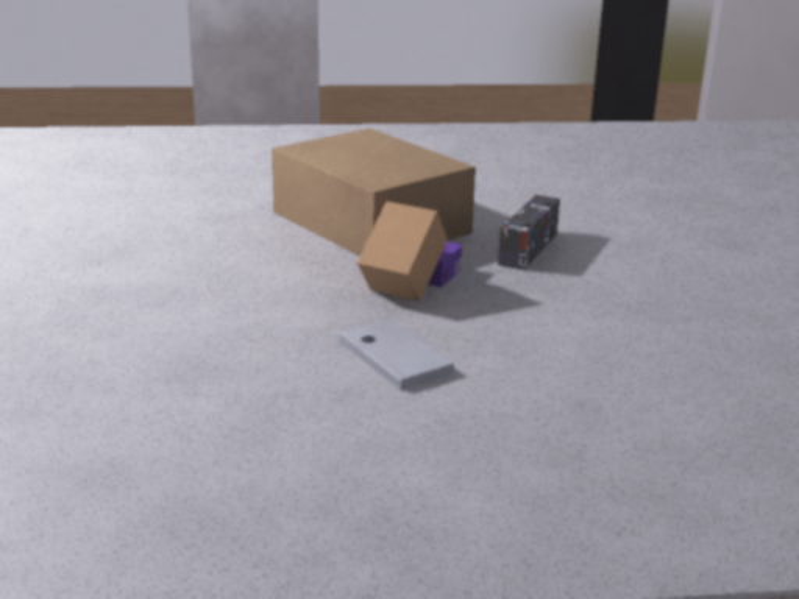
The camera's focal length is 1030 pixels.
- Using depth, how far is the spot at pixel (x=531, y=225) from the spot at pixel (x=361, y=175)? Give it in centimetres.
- Approximately 18.3 centimetres.
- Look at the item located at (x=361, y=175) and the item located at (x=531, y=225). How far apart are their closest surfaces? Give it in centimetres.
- Approximately 5.6 centimetres.
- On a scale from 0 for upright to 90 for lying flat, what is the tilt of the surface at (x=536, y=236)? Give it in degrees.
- Approximately 1°.
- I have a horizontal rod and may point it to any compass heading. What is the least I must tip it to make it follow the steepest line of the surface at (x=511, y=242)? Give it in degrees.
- Approximately 90°.
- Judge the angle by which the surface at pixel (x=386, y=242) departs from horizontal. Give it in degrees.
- Approximately 36°.
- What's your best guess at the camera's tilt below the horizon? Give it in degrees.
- Approximately 25°.
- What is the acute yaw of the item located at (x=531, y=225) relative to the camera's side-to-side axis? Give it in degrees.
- Approximately 65°.
